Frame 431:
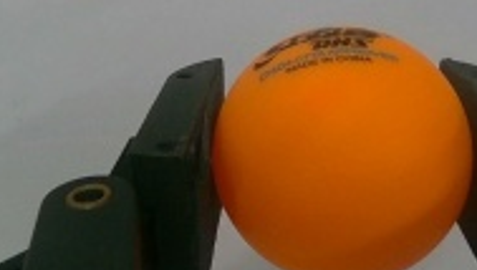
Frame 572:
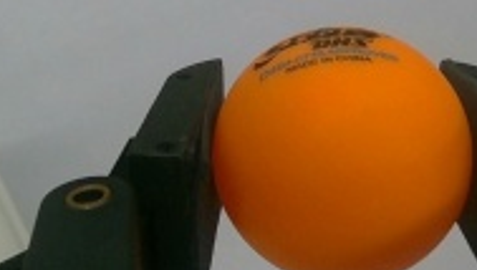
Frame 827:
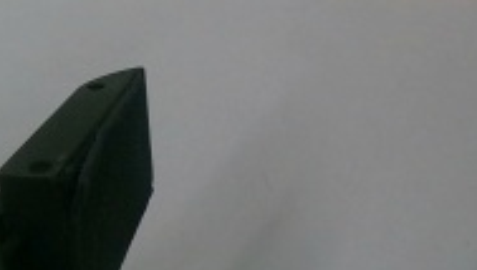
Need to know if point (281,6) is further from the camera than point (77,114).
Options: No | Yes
Yes
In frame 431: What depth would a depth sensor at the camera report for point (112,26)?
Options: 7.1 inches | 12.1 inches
7.1 inches
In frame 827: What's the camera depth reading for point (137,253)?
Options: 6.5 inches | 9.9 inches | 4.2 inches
6.5 inches
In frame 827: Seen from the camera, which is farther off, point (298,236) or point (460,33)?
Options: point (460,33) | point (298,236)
point (460,33)
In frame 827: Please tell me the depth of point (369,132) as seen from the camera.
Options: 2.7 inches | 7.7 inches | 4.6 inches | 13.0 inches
7.7 inches
